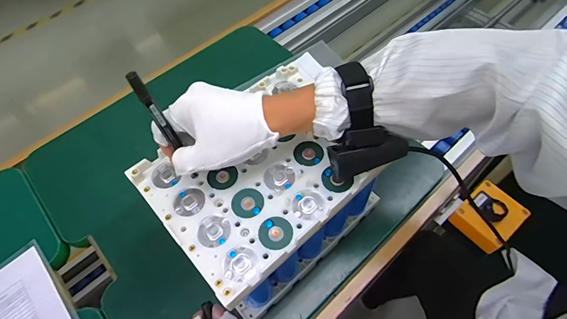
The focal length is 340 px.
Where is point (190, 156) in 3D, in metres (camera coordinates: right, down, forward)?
(-0.082, -0.003, 0.299)

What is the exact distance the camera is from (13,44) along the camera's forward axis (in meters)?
2.258

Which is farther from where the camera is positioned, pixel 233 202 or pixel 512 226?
pixel 512 226

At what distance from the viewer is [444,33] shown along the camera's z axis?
289 mm

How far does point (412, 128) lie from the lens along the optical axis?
12.05 inches

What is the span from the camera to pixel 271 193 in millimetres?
345

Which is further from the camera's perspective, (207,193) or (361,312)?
(361,312)

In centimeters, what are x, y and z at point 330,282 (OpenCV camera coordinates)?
(6.1, 15.9, 44.0)

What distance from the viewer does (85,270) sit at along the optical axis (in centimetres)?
51.4

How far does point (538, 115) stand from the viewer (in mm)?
243

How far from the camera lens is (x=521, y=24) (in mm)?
1729

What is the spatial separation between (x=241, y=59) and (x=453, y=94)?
538 mm

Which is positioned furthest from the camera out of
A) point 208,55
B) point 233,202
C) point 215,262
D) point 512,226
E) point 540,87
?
point 208,55

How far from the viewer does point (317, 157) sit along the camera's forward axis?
0.363 metres

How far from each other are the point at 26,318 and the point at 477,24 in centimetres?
181.0

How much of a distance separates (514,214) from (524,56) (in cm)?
27.4

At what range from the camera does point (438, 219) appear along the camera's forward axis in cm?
54.4

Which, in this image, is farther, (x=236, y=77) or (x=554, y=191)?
(x=236, y=77)

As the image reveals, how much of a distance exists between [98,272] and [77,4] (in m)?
2.537

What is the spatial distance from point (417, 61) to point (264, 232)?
8.02 inches

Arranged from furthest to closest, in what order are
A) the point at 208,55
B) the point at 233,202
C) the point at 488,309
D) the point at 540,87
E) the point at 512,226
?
1. the point at 208,55
2. the point at 488,309
3. the point at 512,226
4. the point at 233,202
5. the point at 540,87

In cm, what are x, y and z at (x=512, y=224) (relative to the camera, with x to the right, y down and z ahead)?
(31.0, 8.9, 45.9)

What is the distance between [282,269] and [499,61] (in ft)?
1.016
